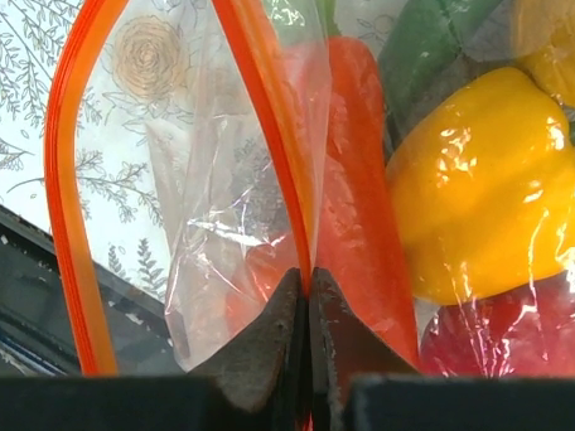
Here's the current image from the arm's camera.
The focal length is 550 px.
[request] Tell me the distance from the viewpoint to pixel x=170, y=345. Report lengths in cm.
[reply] Somewhere near 30.2cm.
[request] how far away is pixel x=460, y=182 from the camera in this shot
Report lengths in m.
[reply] About 0.187m from the camera.
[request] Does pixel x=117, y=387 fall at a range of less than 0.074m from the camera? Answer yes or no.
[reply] Yes.
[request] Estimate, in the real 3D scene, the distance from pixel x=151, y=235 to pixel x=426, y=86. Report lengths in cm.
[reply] approx 15.8cm
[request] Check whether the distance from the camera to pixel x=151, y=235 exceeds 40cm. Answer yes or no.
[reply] No.
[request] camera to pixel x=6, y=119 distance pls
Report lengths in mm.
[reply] Somewhere near 294mm.
